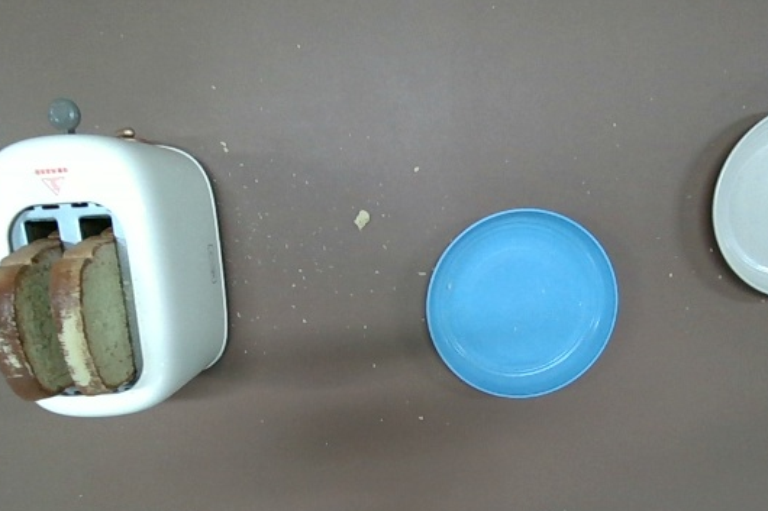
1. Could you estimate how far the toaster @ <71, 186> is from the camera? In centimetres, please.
41.4 cm or so.
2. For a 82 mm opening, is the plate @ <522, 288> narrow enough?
No.
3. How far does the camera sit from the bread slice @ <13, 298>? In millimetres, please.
Around 364 mm.
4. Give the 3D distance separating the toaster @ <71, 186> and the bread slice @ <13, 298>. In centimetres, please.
Best guess: 10.0 cm.
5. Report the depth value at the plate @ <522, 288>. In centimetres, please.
Maybe 59.4 cm.
